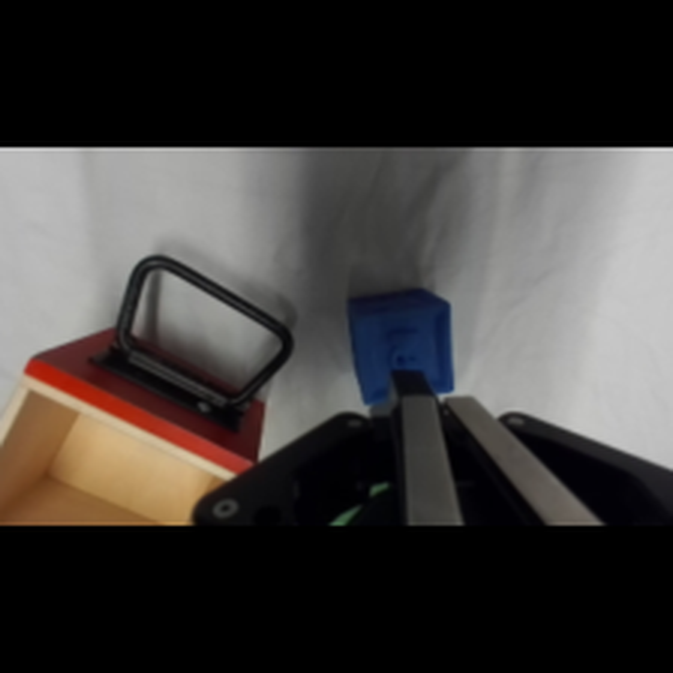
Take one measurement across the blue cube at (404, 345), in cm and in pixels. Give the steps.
Physical size: about 5.7 cm
Edges: (352, 352), (450, 340)
Apparent size = sqrt((450 - 352)^2 + (352 - 340)^2) = 99 px
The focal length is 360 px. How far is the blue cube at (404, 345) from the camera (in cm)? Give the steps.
Distance = focal length * physical size / apparent size = 360 * 5.7 / 99 = 20.7 cm
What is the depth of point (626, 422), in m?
0.297
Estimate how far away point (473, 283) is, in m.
0.258
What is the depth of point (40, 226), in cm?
22.9
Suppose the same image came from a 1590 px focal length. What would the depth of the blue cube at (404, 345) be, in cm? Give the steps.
Distance = focal length * physical size / apparent size = 1590 * 5.7 / 99 = 91.5 cm
